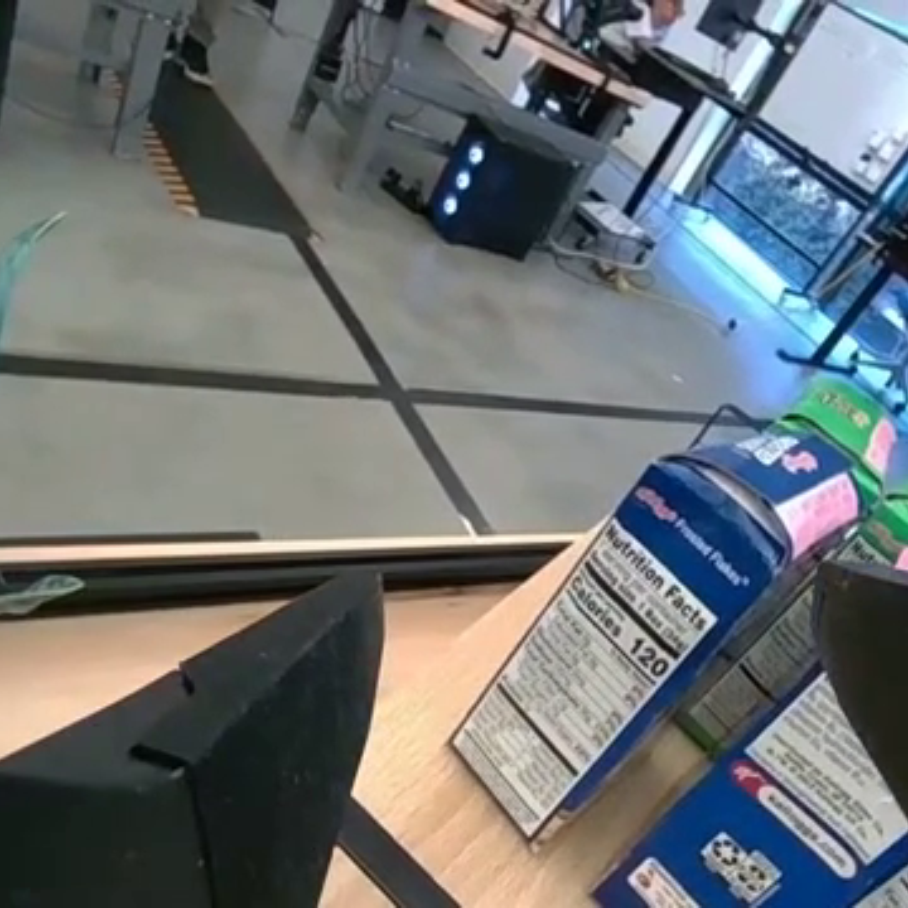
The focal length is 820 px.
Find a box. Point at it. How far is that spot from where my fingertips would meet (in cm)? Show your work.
Where the fingertips would meet: pixel (598, 602), depth ≈ 11.0 cm
Box: pixel (730, 508), depth ≈ 19.4 cm
Forward = object depth - fingertip depth = 19.4 - 11.0 = 8.4 cm
Right of the fingertips ≈ 3.9 cm
Down from the fingertips ≈ -0.8 cm
Straight-line distance = sqrt(forward^2 + right^2 + down^2) = sqrt(8.4^2 + 3.9^2 + (-0.8)^2) = 9.3 cm
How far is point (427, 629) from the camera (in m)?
0.463
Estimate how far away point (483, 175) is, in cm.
241.4
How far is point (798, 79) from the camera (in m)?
3.354
